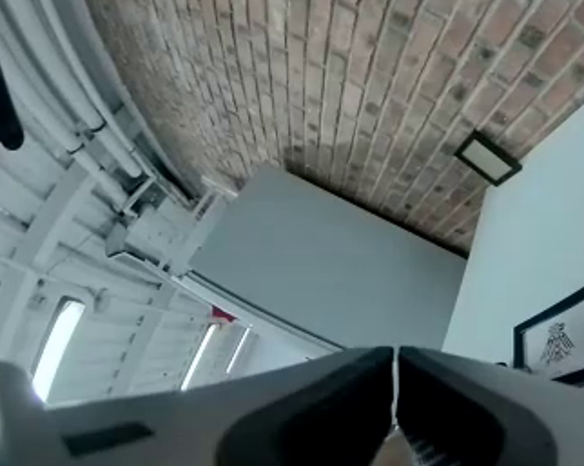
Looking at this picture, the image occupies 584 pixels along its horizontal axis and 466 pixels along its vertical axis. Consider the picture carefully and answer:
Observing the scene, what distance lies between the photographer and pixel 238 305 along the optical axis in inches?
37.66

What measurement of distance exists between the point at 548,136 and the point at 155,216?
2.656 meters

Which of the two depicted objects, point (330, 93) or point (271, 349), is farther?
point (271, 349)

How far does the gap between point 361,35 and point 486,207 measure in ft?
1.797

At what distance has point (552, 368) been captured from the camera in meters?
0.207

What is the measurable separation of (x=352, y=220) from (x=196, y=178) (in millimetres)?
1600

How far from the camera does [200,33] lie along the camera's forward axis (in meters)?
0.804

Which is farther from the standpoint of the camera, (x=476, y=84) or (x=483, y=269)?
(x=483, y=269)

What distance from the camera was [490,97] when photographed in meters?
0.435

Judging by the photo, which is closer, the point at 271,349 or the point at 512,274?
the point at 512,274

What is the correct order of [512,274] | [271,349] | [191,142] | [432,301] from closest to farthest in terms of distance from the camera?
[512,274], [432,301], [191,142], [271,349]

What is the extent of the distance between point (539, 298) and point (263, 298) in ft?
2.673

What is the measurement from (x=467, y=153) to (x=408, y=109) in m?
0.192

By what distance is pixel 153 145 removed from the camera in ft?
7.002

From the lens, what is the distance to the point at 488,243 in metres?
0.520

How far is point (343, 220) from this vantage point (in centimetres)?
104.3

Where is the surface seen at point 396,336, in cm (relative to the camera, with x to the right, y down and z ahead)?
(33.9, 36.7, 87.6)

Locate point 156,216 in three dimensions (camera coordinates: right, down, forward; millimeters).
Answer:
(-1164, -127, 2448)

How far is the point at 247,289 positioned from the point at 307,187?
444mm

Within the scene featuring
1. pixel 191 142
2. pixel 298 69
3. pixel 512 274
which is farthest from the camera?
pixel 191 142

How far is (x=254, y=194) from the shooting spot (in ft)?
3.614

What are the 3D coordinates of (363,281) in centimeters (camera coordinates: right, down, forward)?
(24.6, 17.7, 95.3)

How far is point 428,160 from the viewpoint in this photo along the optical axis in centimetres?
71.6
